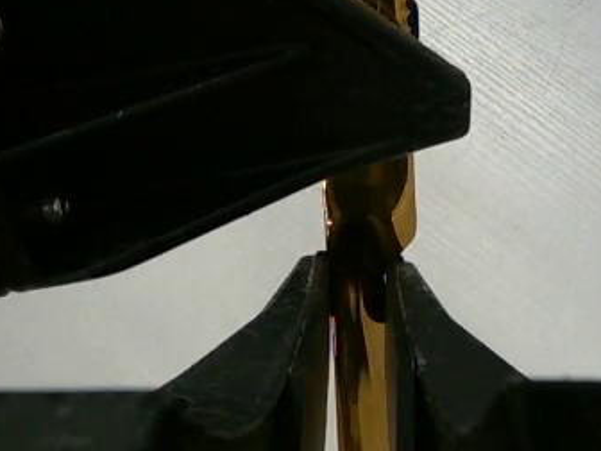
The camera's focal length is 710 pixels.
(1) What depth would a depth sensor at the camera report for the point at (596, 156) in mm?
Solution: 342 mm
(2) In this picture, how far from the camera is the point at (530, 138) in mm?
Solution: 354 mm
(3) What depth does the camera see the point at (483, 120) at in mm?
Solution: 363 mm
